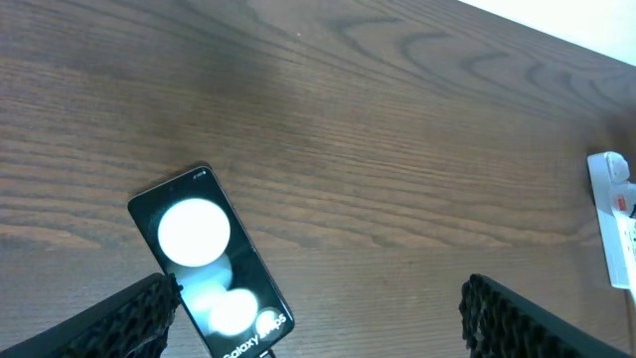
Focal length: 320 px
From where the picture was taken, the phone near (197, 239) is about 26.4cm away.
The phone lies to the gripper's left.
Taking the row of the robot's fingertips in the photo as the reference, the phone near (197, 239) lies above it.
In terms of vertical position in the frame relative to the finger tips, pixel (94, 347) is further down.
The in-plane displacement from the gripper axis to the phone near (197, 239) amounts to 10.0cm to the left and 8.8cm down.
